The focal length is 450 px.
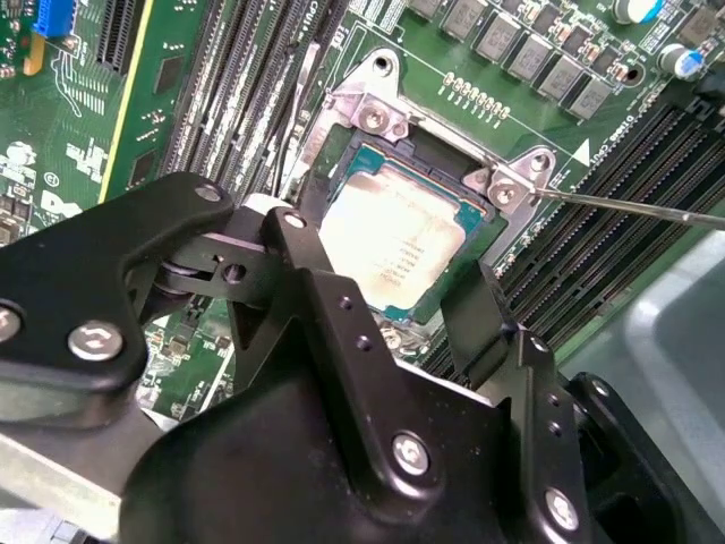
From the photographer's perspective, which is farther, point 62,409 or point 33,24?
point 33,24

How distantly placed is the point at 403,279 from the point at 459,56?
0.238 ft

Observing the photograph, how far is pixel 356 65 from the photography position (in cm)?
12.8

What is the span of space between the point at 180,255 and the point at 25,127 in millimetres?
93

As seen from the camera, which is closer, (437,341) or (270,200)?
(270,200)

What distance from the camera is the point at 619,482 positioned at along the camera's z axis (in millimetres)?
101

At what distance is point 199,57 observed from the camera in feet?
0.420

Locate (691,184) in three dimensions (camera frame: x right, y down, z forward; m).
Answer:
(0.101, -0.026, 0.136)

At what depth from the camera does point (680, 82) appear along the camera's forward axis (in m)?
0.121

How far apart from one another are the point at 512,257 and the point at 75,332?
0.133 meters

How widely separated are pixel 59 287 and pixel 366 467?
5.2 cm

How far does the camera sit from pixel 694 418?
12.7 centimetres

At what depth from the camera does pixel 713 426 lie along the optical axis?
4.78 inches

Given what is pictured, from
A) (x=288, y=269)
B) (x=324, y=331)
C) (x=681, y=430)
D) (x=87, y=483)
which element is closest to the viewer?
(x=87, y=483)

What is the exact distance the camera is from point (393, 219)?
0.479 feet

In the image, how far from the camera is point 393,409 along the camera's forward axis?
70 millimetres

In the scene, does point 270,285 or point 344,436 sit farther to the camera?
point 270,285

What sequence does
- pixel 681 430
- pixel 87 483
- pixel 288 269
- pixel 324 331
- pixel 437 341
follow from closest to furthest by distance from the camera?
pixel 87 483, pixel 324 331, pixel 288 269, pixel 681 430, pixel 437 341

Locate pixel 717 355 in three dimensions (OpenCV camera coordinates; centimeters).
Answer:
(10.4, 2.5, 13.0)

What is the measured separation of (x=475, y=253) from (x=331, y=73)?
7.6 cm

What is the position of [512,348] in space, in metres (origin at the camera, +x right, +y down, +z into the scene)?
(0.040, 0.021, 0.117)

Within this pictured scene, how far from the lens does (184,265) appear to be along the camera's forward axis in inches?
4.10
